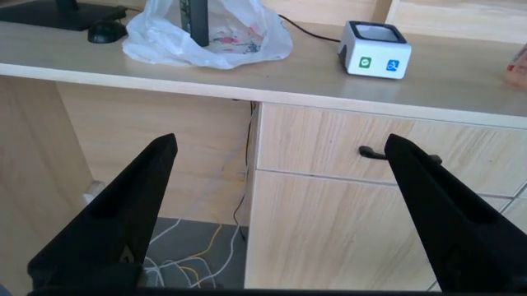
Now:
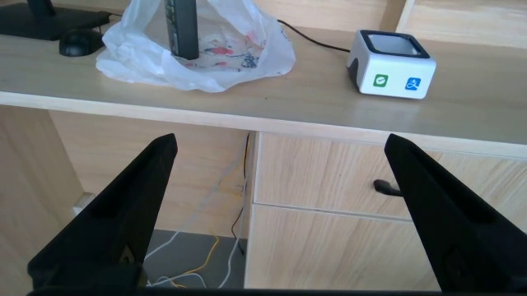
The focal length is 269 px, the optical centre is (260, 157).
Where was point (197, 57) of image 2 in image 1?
[207, 44]
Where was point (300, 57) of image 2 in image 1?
[297, 45]
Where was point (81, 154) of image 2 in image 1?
[92, 142]
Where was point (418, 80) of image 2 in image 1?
[397, 62]
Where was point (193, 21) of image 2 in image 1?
[204, 13]
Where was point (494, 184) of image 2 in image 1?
[460, 149]
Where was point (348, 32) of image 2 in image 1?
[340, 26]
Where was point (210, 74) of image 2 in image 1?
[221, 54]
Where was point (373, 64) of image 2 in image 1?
[358, 48]
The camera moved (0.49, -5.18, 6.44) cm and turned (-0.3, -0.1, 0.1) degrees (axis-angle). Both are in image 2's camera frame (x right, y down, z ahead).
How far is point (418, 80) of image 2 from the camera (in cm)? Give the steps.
In image 1: (397, 62)
Lens distortion: small
With the camera's turn undone = (397, 62) rotated by (0.3, 0.1, -0.1) degrees = (398, 60)
Parallax in x = 398 − 418 = -20 px
Pixels from centre = 398 − 260 = 138 px
Depth = (focal length × move right − pixels from centre × move ahead) ÷ parallax = (269 × 0.49 − 138 × 6.44) ÷ (-20) = (131.81 − 888.72) ÷ (-20) = -756.91 ÷ (-20) = 37.8 cm
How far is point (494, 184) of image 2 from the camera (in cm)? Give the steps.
In image 1: (460, 149)
Lens distortion: small
With the camera's turn undone = (460, 149) rotated by (0.3, 0.1, -0.1) degrees = (461, 147)
Parallax in y = 147 − 184 = -37 px
Pixels from centre = 147 − 157 = -10 px
Depth = (focal length × move down − pixels from centre × move ahead) ÷ parallax = (269 × (-5.18) − (-10) × 6.44) ÷ (-37) = (-1393.42 − (-64.4)) ÷ (-37) = -1329.02 ÷ (-37) = 35.9 cm
